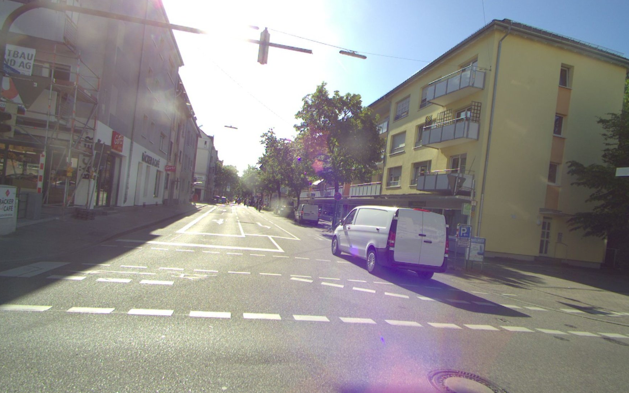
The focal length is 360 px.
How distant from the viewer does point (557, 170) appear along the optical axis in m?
20.8

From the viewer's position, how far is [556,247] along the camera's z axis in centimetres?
2035

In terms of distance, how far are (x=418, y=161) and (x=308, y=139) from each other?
26.9ft

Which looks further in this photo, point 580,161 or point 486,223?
point 580,161

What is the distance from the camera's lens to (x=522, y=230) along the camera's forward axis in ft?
65.0

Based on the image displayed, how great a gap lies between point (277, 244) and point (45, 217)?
8115 mm

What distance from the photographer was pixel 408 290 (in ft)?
27.0

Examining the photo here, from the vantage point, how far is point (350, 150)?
85.1 feet

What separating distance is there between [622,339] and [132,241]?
41.7ft

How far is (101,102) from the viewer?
15.2 metres

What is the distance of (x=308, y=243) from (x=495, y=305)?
998cm

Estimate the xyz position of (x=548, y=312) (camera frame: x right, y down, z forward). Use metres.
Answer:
(5.32, 2.53, 7.88)

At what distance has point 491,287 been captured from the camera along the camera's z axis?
1061 centimetres

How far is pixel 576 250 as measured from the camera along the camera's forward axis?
2073 cm

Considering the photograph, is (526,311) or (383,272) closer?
(526,311)

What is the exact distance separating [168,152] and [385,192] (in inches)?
742

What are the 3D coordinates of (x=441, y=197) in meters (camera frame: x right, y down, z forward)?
(7.42, 0.06, 20.61)

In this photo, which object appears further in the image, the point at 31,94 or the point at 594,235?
the point at 594,235

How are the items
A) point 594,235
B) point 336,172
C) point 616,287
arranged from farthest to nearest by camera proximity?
point 336,172, point 594,235, point 616,287

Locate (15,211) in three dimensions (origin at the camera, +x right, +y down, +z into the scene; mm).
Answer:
(-8014, 395, 9661)

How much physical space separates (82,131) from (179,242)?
6.71m

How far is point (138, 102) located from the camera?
808 inches

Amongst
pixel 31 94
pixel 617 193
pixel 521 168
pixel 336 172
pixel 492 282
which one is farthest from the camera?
pixel 336 172
